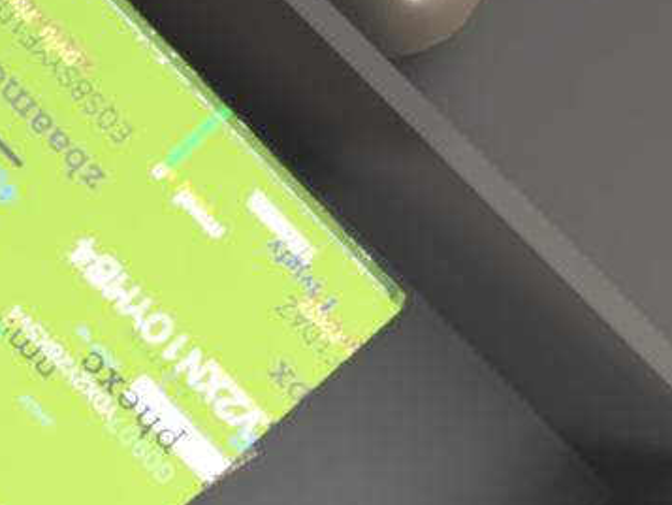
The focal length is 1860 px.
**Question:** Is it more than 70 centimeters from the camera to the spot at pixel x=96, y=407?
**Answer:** no

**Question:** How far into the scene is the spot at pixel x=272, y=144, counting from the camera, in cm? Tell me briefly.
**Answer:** 54.3 centimeters from the camera.

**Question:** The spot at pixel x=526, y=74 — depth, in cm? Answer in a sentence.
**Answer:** It's roughly 56.0 centimeters from the lens.

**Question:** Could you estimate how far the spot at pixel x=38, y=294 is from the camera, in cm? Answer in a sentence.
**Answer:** That's 37.7 centimeters.

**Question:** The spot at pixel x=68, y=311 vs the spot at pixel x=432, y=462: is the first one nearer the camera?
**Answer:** yes

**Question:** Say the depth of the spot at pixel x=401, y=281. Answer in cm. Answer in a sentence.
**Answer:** The camera is 54.1 centimeters from the spot at pixel x=401, y=281.

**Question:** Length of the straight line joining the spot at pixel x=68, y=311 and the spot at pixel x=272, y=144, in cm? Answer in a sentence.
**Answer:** They're about 17.6 centimeters apart.

